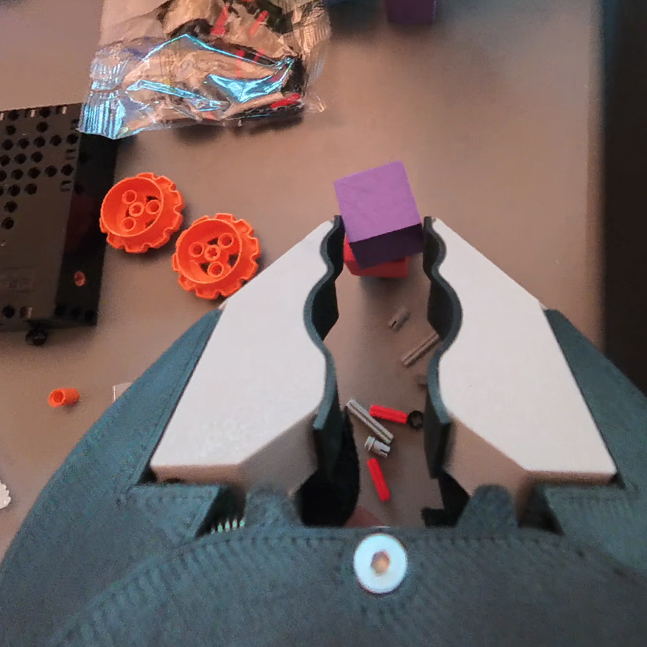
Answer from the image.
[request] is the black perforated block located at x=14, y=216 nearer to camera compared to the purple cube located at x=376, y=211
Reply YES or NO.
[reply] NO
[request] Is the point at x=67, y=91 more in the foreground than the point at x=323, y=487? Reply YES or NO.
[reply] NO
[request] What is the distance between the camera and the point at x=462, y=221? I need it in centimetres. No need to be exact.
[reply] It's roughly 18 centimeters from the lens.
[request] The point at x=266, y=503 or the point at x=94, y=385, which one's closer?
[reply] The point at x=266, y=503, by the look of it.
